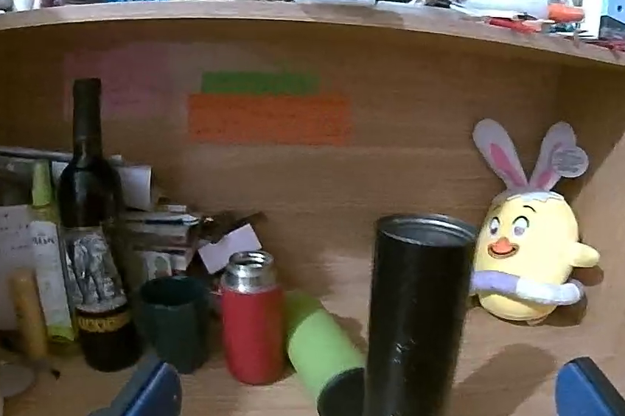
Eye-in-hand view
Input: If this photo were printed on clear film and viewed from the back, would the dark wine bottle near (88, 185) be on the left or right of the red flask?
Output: right
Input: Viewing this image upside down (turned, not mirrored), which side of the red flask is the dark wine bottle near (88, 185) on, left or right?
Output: right
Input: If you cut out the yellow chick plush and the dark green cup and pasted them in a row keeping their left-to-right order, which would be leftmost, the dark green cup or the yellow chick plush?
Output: the dark green cup
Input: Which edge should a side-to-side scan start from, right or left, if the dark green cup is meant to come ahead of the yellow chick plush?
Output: left
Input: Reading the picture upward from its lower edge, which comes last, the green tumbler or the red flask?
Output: the red flask
